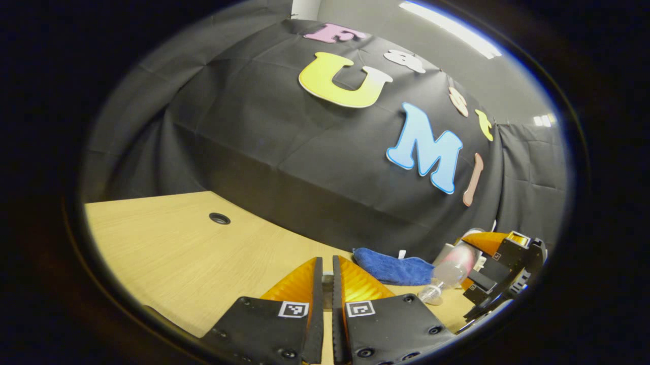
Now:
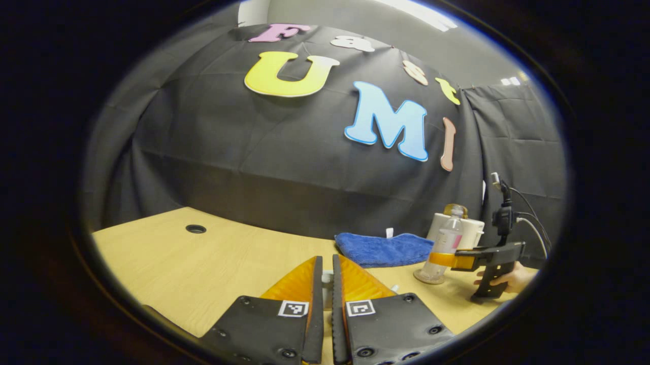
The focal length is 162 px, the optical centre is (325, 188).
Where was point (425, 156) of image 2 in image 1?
[451, 189]
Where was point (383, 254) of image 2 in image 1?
[396, 273]
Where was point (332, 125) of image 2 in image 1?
[376, 143]
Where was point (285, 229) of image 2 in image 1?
[307, 234]
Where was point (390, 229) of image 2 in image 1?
[403, 251]
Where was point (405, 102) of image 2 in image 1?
[446, 132]
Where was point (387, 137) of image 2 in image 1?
[423, 165]
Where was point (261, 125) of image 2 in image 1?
[309, 128]
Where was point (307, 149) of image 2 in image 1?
[349, 161]
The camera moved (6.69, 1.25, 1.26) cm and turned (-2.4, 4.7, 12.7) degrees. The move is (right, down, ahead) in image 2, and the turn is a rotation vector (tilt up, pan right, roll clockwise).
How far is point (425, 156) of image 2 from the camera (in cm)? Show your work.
Match in image 1: (451, 189)
Lens distortion: too large to triangulate
Estimated depth ≈ 57.4 cm
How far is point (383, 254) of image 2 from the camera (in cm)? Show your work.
Match in image 1: (396, 273)
Lens distortion: too large to triangulate
Estimated depth ≈ 37.9 cm
